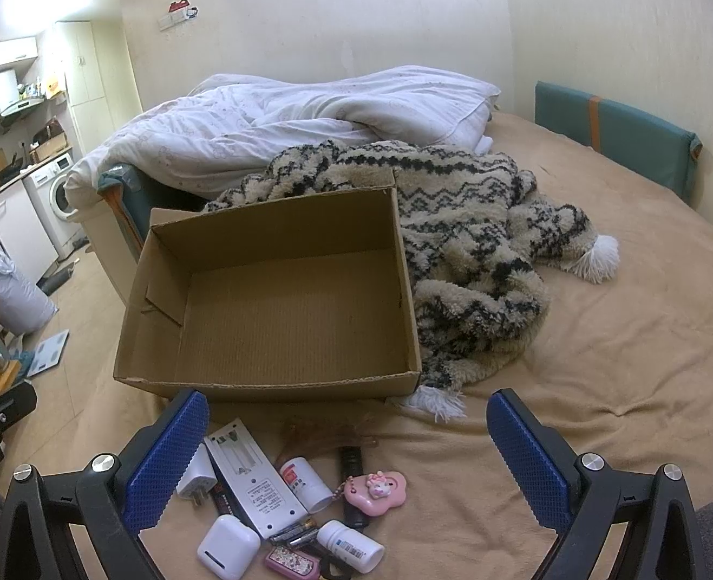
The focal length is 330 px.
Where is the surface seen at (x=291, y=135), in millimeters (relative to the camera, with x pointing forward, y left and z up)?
(641, 135, 325)

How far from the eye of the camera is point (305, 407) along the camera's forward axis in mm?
309

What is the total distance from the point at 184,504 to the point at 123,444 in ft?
0.38

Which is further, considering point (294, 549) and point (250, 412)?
point (250, 412)

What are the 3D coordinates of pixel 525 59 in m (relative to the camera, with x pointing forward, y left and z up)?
(1.286, -0.900, 1.222)

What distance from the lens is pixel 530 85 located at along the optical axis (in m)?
1.34

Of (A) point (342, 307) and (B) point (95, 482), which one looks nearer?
(B) point (95, 482)

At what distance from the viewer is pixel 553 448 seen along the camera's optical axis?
69 mm

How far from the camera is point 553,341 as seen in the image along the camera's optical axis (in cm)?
32.8

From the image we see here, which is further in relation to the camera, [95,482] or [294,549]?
[294,549]

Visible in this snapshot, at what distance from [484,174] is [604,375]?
1.154 feet

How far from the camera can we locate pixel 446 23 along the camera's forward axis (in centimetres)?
125.8

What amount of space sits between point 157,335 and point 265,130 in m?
0.49

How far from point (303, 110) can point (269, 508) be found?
2.699ft

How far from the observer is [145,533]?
20.2 centimetres

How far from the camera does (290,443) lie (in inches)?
11.15

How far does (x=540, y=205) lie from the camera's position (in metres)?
0.45

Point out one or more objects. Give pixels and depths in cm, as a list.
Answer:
- white tube [305,482]: 23.7 cm
- pink heart keychain [375,491]: 22.1 cm
- white earbud case [226,548]: 18.6 cm
- patterned fuzzy blanket [466,257]: 36.0 cm
- white plug adapter [196,479]: 23.4 cm
- white battery charger [253,479]: 24.2 cm
